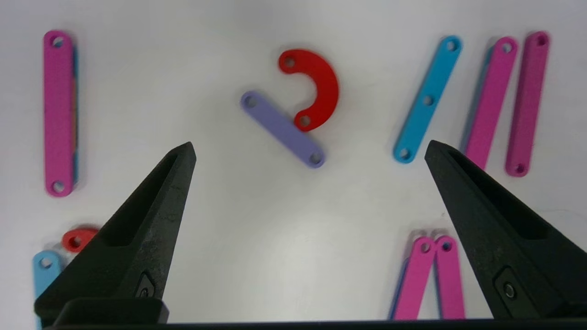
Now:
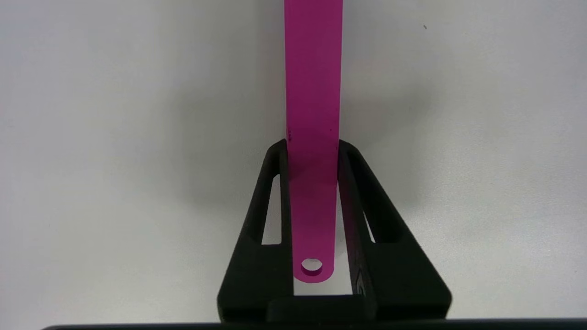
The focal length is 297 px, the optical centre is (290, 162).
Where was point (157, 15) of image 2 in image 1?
out of view
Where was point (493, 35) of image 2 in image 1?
[142, 67]
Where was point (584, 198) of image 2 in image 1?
[210, 143]
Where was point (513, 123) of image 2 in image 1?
[162, 106]
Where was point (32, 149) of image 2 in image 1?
out of view
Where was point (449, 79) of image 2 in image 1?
[127, 87]
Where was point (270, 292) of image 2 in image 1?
on the gripper
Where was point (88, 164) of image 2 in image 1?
out of view
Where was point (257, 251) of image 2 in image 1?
on the gripper
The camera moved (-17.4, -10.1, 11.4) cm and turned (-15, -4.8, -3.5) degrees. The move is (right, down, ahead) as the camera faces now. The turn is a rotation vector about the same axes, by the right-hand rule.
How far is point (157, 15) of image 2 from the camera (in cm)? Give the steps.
In image 1: out of view, so can't triangulate
Depth by eye ≈ 11.6 cm
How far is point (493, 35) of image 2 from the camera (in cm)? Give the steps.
In image 1: (142, 67)
Lens distortion: small
With the camera's turn undone = (142, 67) rotated by (15, 4.8, 3.5) degrees = (164, -32)
Shift in x = 164 − 493 = -329 px
Pixels from centre = 164 − 290 = -126 px
Depth = (focal length × move right − pixels from centre × move ahead) / shift = (297 × (-17.4) − (-126) × 11.4) / (-329) = (-5167.8 − (-1436.4)) / (-329) = -3731.4 / (-329) = 11.3 cm
